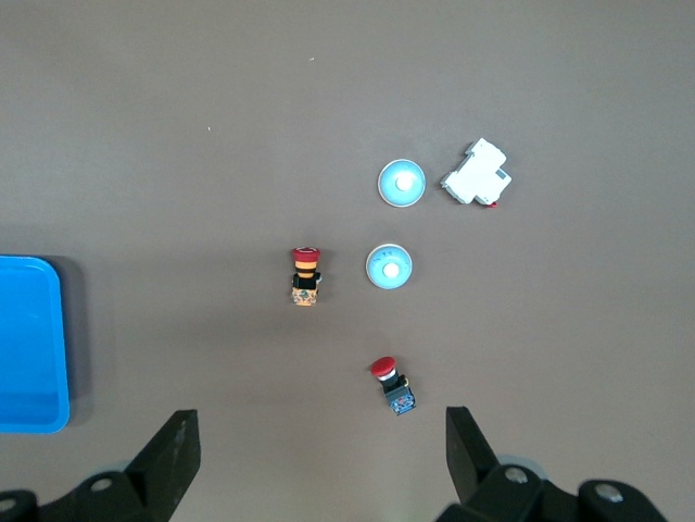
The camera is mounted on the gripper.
Work out how far the spot at pixel 565,374 is from the camera's viewpoint.
1. 62 cm 2. 34 cm 3. 202 cm 4. 112 cm

1

Give me the depth of the spot at pixel 206,290.
1. 110 cm 2. 61 cm

2

If you stretched a string from the spot at pixel 206,290 straight to the spot at pixel 228,244, how long would it be?
1. 8 cm 2. 16 cm 3. 34 cm

1

Could you tell me how far apart the spot at pixel 580,287 and the spot at pixel 30,460 really are?
1. 190 cm 2. 40 cm 3. 19 cm 4. 88 cm

4

What's the camera's distance to the spot at pixel 580,287?
1. 41 cm 2. 60 cm

2

What's the z-distance of the spot at pixel 228,244 from the camera?
1. 258 cm 2. 124 cm 3. 60 cm 4. 29 cm

3

What's the z-distance of the spot at pixel 46,187 from the camera?
1. 112 cm 2. 59 cm 3. 212 cm 4. 31 cm

2

